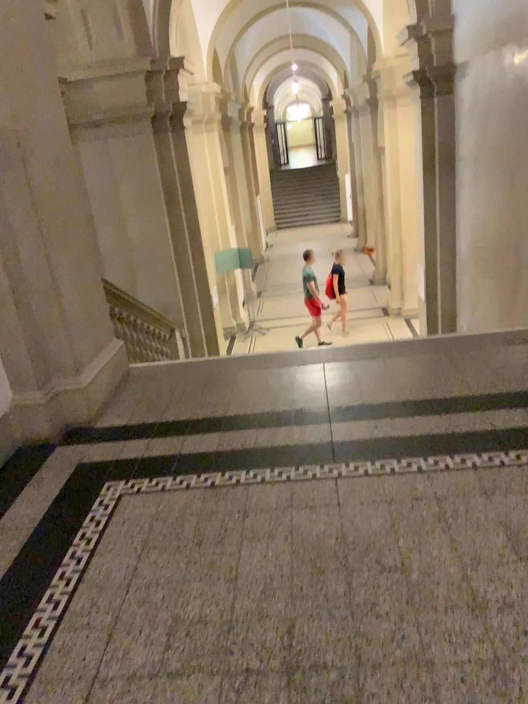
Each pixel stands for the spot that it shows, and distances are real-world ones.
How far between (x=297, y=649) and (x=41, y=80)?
324cm

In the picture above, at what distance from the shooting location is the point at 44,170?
333 cm

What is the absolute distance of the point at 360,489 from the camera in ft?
8.38

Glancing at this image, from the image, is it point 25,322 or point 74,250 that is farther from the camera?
point 74,250

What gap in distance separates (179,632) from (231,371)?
2.27 m

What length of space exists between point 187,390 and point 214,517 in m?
1.45

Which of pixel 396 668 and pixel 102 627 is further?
pixel 102 627

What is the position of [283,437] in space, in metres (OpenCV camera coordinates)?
(0.11, 0.50, 3.15)

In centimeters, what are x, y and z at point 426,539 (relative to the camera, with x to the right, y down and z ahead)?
(62, 73, 221)

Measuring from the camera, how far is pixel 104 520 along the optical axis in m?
2.59

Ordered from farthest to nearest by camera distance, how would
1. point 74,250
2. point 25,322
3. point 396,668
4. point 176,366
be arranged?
point 176,366 → point 74,250 → point 25,322 → point 396,668

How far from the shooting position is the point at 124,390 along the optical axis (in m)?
3.94

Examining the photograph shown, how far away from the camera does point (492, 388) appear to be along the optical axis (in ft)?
10.9

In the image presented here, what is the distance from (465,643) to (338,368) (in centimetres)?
225

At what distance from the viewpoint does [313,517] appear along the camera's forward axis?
2.42 m

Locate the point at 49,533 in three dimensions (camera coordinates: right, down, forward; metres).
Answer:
(-0.92, 0.82, 2.54)

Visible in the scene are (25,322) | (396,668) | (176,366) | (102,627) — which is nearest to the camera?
(396,668)

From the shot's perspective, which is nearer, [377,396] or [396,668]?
[396,668]

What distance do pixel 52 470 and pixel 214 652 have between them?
157cm

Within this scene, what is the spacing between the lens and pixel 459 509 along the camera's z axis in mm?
2348

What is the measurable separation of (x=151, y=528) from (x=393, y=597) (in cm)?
105

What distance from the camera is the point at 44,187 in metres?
3.32

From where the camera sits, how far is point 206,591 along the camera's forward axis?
2084 millimetres
